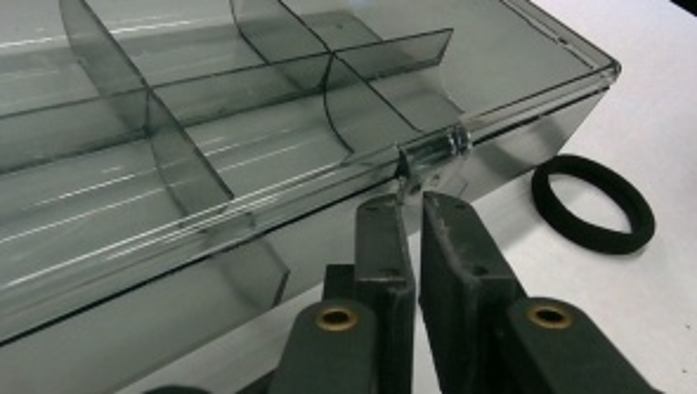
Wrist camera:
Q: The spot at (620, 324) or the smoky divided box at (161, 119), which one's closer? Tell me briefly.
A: Going with the smoky divided box at (161, 119).
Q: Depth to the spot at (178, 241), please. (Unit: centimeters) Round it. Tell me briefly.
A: 7 centimeters from the camera.
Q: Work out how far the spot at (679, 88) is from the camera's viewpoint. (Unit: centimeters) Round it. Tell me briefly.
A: Roughly 29 centimeters.
